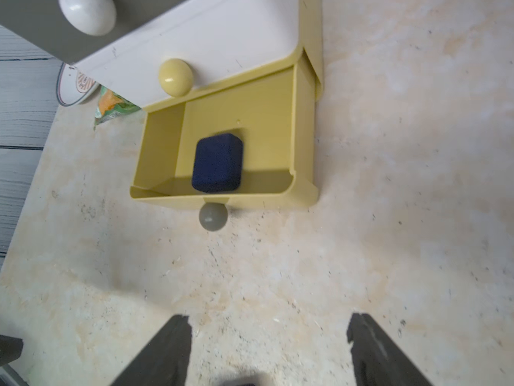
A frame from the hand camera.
How far must the end effector move forward until its tips are level with the grey knob (centimetres)?
Roughly 14.1 centimetres ahead of the tips.
In the gripper's own coordinates, how far up or down is the pulled-out yellow plastic drawer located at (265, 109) from its approach axis (centimetres)?
1.7 centimetres up.
Does the grey knob appear on the left or right relative to the tool tip?
Left, no doubt.
Quick one: depth of the pulled-out yellow plastic drawer (centimetres)?
Maybe 29.6 centimetres.
In which direction and by how much should the end effector translate sideways to align with the pulled-out yellow plastic drawer (centimetres)?
It comes to 0.8 centimetres to the left.
